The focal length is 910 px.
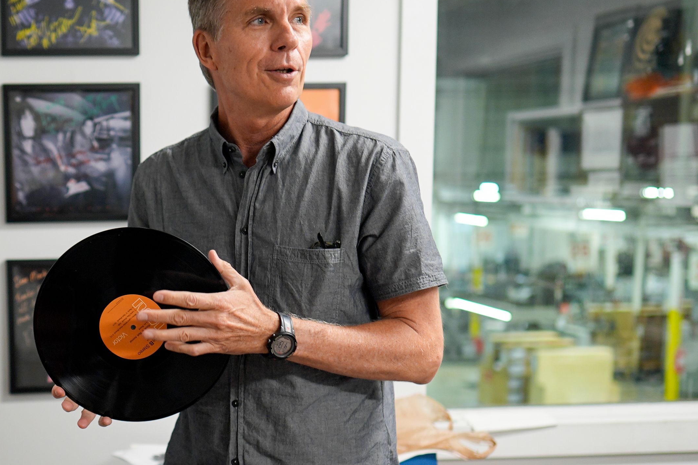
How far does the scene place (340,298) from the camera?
4.19 ft

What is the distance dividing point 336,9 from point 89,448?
4.39 feet

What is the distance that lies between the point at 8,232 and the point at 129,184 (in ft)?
1.09

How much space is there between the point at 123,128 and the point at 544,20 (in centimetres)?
127

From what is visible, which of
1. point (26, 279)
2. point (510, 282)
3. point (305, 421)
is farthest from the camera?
point (510, 282)

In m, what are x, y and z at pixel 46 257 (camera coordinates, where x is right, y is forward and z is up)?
(-0.79, 2.36, -0.06)

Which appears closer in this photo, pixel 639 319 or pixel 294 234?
pixel 294 234

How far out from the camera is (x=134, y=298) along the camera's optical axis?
1228mm

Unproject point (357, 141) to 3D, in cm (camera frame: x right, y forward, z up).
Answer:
(1, 132, 13)

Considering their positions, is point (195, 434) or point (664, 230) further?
point (664, 230)

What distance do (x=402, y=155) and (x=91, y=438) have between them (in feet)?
4.86

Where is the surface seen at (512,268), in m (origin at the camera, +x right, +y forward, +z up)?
(0.50, 2.81, -0.11)

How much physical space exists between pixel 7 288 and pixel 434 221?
119 centimetres

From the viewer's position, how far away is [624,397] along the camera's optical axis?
280 cm

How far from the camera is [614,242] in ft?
9.39

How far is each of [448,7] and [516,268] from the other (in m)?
0.80

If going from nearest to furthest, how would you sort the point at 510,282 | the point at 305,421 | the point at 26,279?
the point at 305,421 < the point at 26,279 < the point at 510,282

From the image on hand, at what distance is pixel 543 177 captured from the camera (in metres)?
2.83

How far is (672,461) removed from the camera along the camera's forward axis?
267cm

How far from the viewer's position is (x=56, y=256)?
2.36 m

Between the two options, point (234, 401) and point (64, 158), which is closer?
point (234, 401)

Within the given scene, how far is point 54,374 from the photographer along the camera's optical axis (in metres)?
1.26

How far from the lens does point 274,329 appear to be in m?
1.17
